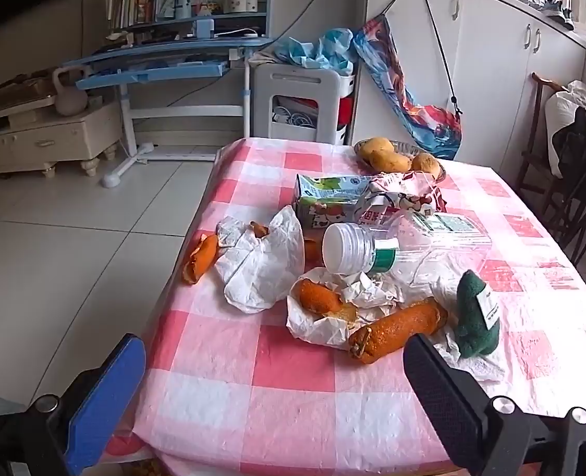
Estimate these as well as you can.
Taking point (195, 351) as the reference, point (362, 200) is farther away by seven centimetres.
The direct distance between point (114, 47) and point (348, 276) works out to one hundred forty centimetres.
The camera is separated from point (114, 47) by one hundred three centimetres.
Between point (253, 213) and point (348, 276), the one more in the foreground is point (348, 276).
